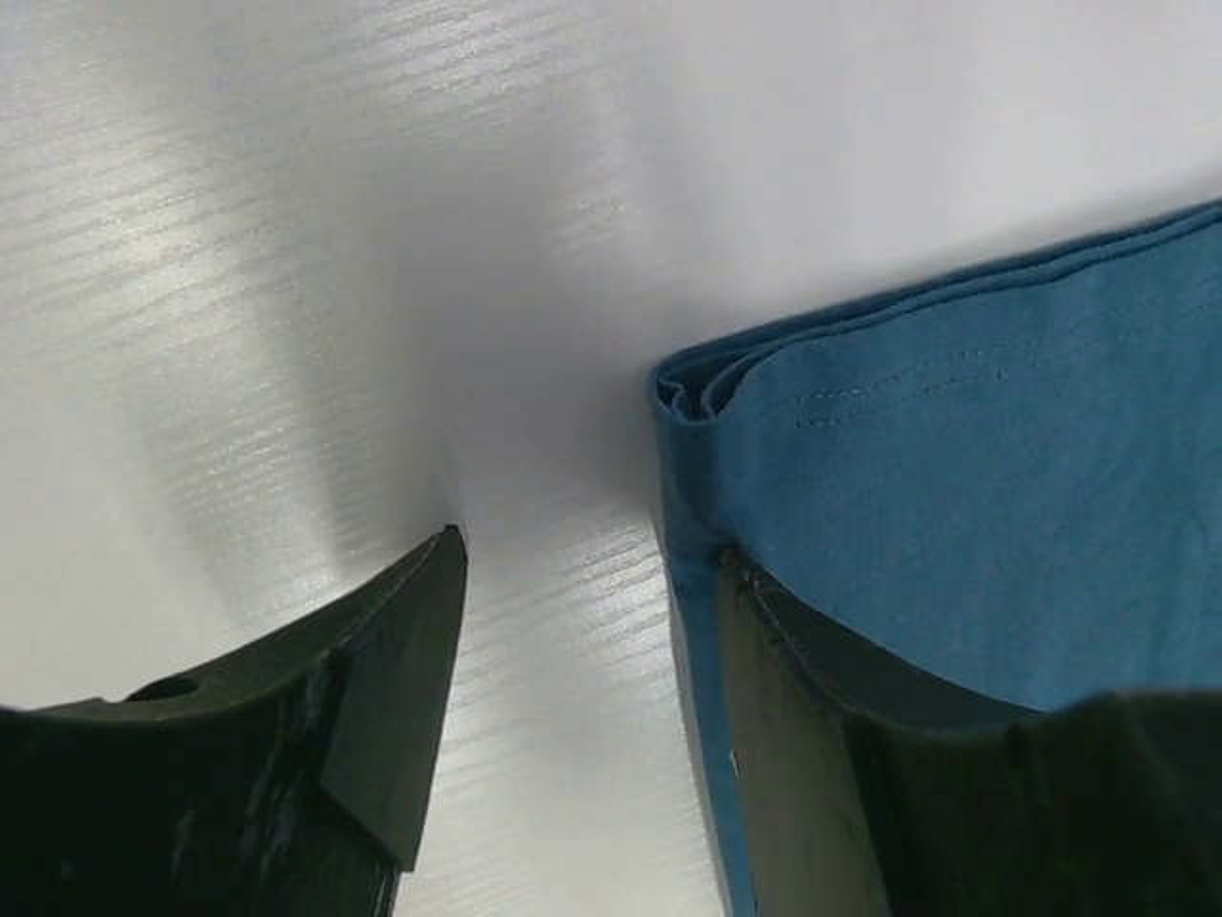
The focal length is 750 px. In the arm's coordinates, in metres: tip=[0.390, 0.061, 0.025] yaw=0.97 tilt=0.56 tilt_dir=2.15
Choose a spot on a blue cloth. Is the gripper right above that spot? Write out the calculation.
Blue cloth: at (969, 459)
Spot straight below the gripper: (576, 542)
Error right in the picture ≈ 0.089 m
Error up in the picture ≈ 0.013 m
Picture right, in the arm's axes = (cos(yaw), sin(yaw)) = (cos(0.97), sin(0.97)) = (0.565, 0.825)
Picture up, in the arm's axes = (-sin(yaw), cos(yaw)) = (-0.825, 0.565)
Move = error right × picture right + error up × picture up = 0.089 × (0.565, 0.825) + 0.013 × (-0.825, 0.565) = (0.040, 0.081) m
New position = tip + move = (0.390, 0.061) + (0.040, 0.081) = (0.430, 0.142) m
Length of the move = √(0.040² + 0.081²) = 0.090 m
Lined up (within 0.02 m)? 0.090 ≥ 0.02, so no
